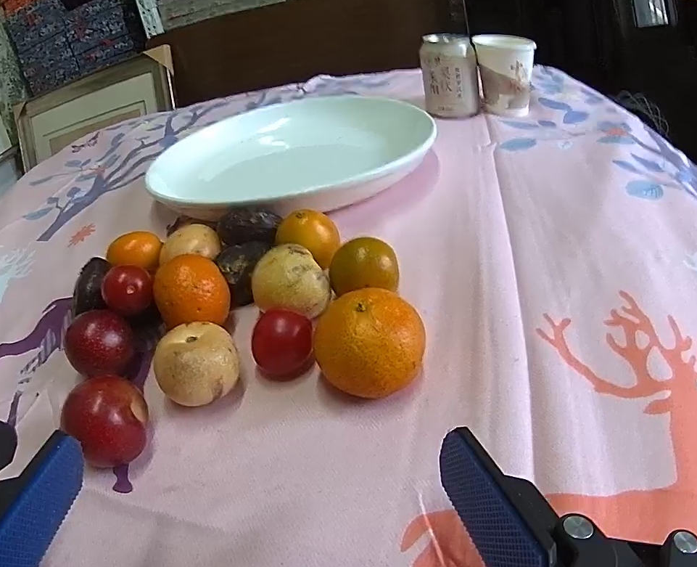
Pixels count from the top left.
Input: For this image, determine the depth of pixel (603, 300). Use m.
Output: 0.215 m
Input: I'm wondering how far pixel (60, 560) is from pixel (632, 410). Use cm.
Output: 24.9 cm
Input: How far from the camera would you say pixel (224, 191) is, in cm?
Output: 37.9 cm
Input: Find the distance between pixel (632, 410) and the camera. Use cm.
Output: 16.0 cm
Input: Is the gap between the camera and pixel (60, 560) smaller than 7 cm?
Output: No
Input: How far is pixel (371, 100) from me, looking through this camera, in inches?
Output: 17.8 in
